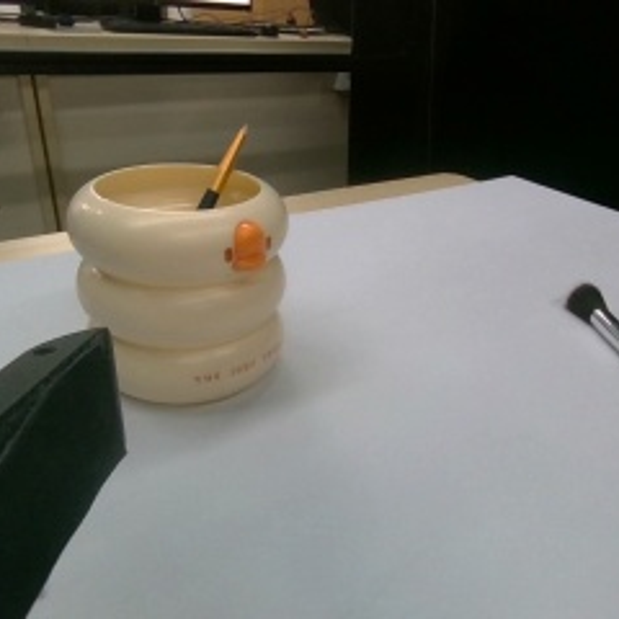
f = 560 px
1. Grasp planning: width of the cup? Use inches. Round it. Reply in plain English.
The span of the cup from edge to edge is 4 in.
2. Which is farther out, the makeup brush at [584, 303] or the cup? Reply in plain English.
Comparing how far the makeup brush at [584, 303] and the cup are from the camera, the farther is the makeup brush.
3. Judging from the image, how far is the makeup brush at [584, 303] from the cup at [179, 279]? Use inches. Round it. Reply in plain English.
The makeup brush at [584, 303] and the cup at [179, 279] sit about 11 in from each other.
